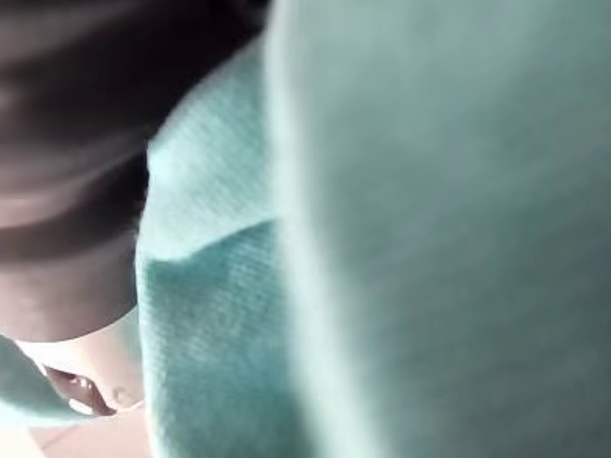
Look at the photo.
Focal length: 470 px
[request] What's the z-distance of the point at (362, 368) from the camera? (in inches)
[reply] 2
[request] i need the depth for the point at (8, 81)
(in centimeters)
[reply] 7
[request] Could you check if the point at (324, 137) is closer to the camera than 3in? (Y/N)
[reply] Y
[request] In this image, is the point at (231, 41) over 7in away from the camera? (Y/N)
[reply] N
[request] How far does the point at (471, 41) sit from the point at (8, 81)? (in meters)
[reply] 0.06
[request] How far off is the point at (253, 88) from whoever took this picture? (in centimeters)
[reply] 6
